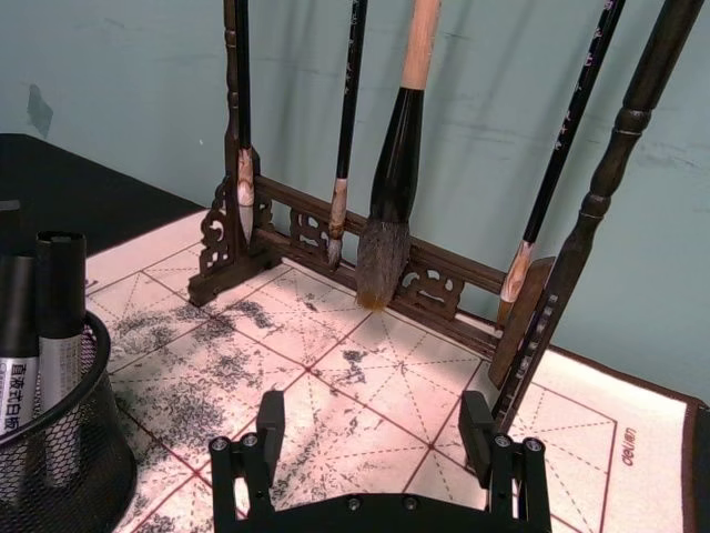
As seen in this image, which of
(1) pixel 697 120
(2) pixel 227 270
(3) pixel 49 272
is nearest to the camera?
(3) pixel 49 272

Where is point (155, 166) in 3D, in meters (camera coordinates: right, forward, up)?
(-0.240, 0.532, 0.124)

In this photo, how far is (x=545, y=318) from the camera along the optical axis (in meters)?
0.23

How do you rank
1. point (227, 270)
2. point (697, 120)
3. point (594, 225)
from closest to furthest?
1. point (594, 225)
2. point (697, 120)
3. point (227, 270)

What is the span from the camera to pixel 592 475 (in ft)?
0.85

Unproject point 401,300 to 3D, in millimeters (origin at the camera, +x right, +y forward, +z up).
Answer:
(32, 292, -22)

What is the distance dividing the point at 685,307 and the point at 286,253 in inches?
11.41

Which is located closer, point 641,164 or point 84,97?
point 641,164

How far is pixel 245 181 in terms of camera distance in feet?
1.03

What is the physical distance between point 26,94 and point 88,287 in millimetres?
438

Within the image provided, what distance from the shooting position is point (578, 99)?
18.3 cm

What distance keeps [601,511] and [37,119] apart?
0.79m

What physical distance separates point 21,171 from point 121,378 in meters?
0.41

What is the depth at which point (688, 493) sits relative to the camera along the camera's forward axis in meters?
0.26

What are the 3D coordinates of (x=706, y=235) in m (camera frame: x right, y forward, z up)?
(0.231, 0.283, 0.020)

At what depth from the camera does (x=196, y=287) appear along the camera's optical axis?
349 mm

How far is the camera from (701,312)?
30.0 cm

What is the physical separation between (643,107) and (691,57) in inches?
4.85

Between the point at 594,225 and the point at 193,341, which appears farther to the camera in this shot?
the point at 193,341

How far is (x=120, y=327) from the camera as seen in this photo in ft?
1.07

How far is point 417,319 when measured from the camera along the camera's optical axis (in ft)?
0.95

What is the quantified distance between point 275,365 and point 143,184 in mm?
351

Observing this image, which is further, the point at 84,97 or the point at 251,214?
the point at 84,97
